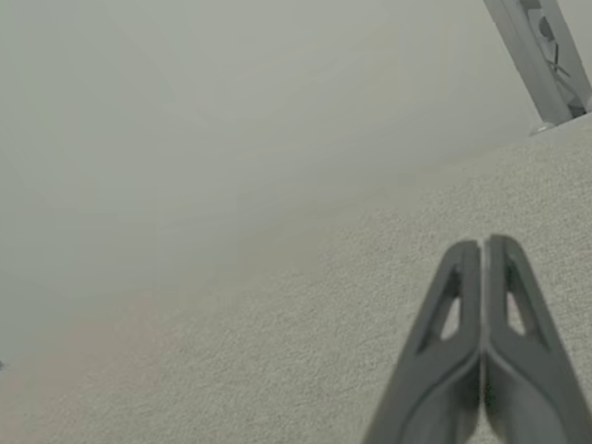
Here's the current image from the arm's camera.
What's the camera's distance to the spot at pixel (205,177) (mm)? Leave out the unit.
851
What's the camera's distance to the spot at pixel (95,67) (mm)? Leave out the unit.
811
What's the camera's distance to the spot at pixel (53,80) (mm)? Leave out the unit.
838
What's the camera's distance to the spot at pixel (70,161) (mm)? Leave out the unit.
897
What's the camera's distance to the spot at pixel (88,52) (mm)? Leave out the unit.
803
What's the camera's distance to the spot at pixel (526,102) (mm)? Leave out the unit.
669
